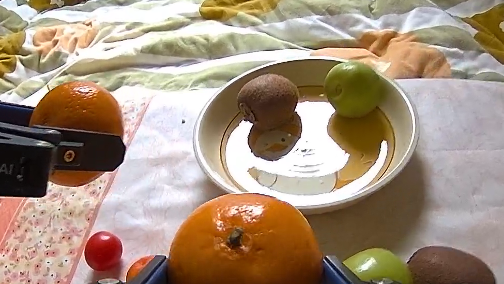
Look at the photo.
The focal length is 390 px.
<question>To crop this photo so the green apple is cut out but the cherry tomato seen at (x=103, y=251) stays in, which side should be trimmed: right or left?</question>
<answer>right</answer>
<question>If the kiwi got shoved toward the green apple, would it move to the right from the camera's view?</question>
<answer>yes</answer>
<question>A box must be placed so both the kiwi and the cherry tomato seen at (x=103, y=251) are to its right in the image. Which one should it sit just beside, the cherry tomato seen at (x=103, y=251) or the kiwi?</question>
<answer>the cherry tomato</answer>
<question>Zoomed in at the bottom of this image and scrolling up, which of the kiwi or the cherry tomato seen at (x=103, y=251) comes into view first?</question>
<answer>the cherry tomato</answer>
